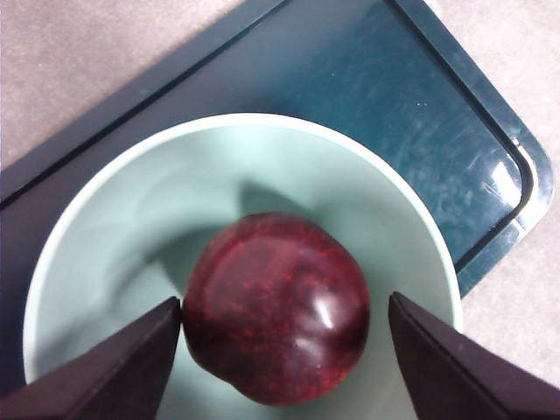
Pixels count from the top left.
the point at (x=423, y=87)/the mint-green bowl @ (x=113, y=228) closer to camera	the mint-green bowl @ (x=113, y=228)
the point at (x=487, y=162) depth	19cm
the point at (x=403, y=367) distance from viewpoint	11cm
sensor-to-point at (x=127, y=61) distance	17cm
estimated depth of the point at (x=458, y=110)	19cm
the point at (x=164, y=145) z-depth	11cm
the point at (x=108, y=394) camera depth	8cm
